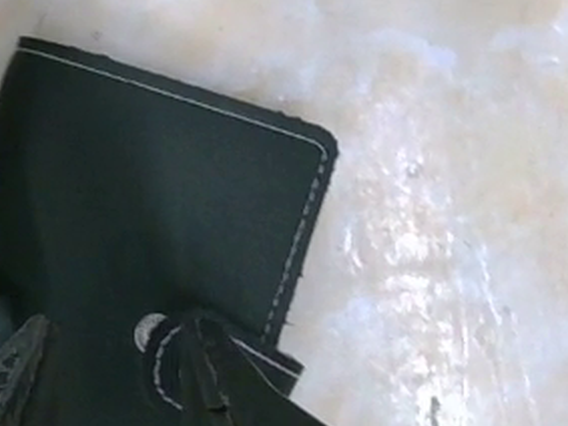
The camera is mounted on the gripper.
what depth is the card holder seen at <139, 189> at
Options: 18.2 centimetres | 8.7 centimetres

18.2 centimetres

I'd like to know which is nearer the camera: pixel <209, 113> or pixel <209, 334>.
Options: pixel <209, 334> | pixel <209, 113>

pixel <209, 334>

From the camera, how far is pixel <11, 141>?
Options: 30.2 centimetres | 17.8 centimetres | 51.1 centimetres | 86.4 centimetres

17.8 centimetres

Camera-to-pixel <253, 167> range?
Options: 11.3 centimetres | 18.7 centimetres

18.7 centimetres

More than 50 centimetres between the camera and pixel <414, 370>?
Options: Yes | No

No

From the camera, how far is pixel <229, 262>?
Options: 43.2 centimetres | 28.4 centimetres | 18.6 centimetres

18.6 centimetres

